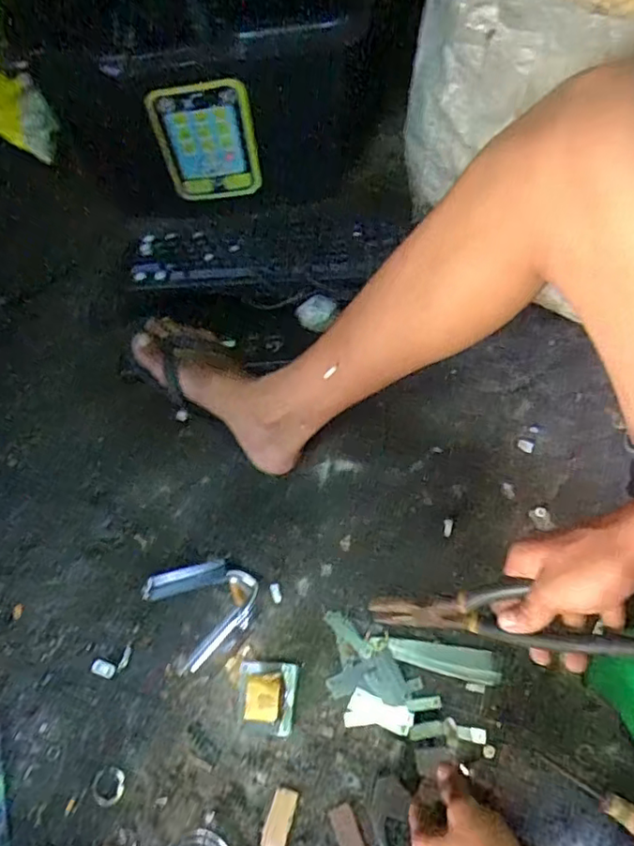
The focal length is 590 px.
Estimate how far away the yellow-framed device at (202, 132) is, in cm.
77.3
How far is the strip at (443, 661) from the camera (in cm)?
62.7
